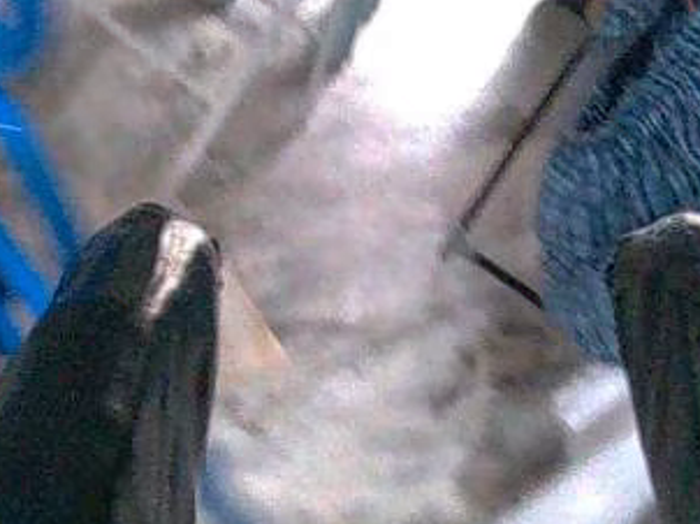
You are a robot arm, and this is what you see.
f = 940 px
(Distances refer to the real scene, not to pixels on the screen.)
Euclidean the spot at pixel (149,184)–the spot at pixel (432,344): 45.7 centimeters
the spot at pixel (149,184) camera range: 132.1 centimeters
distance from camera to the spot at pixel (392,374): 124.3 centimeters
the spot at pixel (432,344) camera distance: 130.4 centimeters
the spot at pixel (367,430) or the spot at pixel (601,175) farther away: the spot at pixel (367,430)
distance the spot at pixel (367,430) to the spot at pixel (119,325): 111.3 centimeters
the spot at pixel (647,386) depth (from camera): 9.2 centimeters
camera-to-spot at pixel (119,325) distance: 7.3 centimeters
